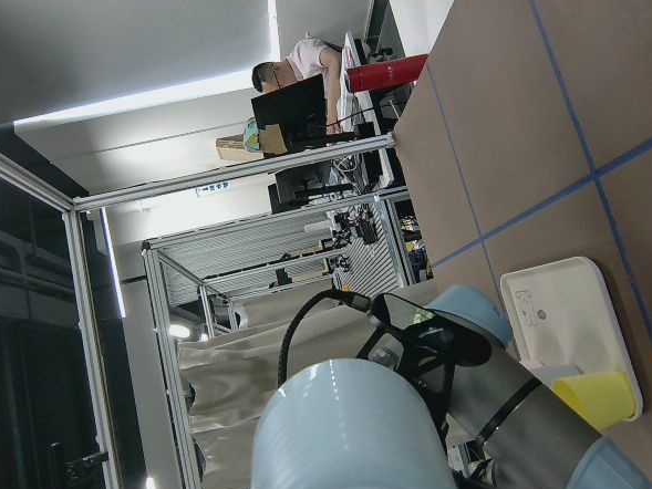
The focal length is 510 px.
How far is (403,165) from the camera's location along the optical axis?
1439 millimetres

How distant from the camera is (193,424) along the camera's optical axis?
184.1 centimetres

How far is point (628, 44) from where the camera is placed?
52.4 cm

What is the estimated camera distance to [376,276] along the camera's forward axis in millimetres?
2521

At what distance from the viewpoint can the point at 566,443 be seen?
42.8cm

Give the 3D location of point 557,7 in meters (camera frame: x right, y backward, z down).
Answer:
(0.284, -0.621, -0.292)

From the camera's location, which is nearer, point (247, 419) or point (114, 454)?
point (114, 454)

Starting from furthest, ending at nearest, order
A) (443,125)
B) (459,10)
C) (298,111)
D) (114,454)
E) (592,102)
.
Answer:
(298,111), (114,454), (443,125), (459,10), (592,102)

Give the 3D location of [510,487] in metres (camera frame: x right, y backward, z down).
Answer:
(0.162, -0.448, 0.213)

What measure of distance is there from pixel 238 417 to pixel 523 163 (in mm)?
1442

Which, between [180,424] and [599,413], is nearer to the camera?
[599,413]

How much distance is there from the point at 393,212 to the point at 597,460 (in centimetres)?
171.4

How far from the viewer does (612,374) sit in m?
0.660

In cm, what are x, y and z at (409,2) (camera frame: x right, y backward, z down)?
(22.8, -139.6, -66.6)

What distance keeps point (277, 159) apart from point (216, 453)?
1.085 meters

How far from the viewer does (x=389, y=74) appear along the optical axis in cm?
133.8

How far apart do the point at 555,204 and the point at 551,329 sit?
21.3cm

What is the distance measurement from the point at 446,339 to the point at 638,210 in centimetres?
31.2

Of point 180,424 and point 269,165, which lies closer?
point 269,165

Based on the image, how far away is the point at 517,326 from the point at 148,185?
1.031 meters

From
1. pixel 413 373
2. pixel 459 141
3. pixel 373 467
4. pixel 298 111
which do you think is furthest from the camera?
pixel 298 111

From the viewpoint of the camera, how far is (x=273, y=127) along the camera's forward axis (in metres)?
2.259

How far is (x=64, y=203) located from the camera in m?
1.317
